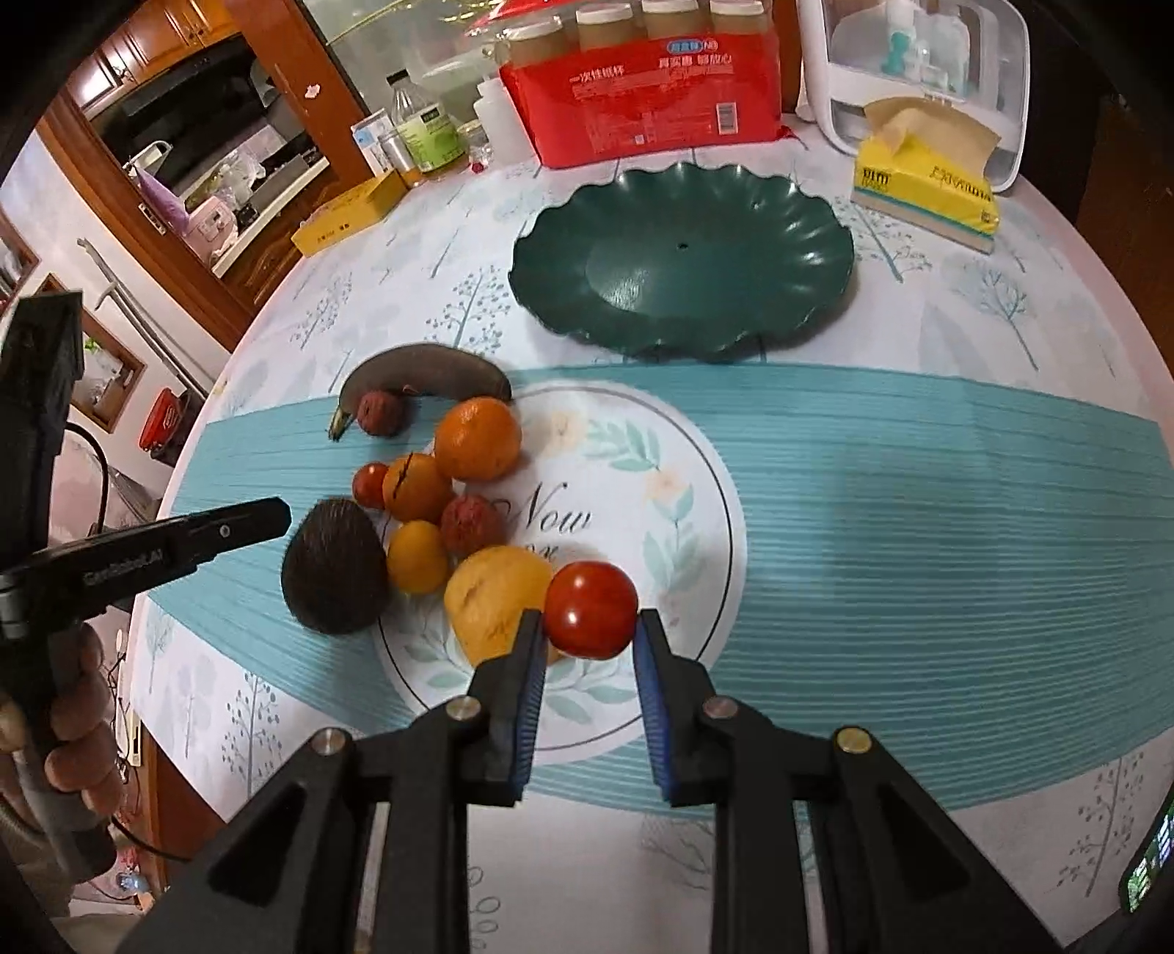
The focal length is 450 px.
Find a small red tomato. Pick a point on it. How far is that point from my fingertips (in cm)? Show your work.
Where the fingertips would meet: at (592, 628), depth ~ 12.9 cm
Small red tomato: at (591, 609), depth ~ 11.0 cm
Ahead = object depth - fingertip depth = 11.0 - 12.9 = -1.9 cm
Right of the fingertips ~ -0.1 cm
Down from the fingertips ~ -1.0 cm
Distance = sqrt(ahead**2 + right**2 + down**2) = sqrt((-1.9)**2 + (-0.1)**2 + (-1.0)**2) = 2.1 cm
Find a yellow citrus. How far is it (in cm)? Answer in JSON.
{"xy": [495, 601], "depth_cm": 15.5}
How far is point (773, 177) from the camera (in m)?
0.268
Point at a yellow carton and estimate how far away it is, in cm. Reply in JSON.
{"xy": [348, 213], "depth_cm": 47.3}
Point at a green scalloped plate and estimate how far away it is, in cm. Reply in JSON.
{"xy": [682, 257], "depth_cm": 27.2}
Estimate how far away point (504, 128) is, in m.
0.412
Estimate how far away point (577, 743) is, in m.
0.172
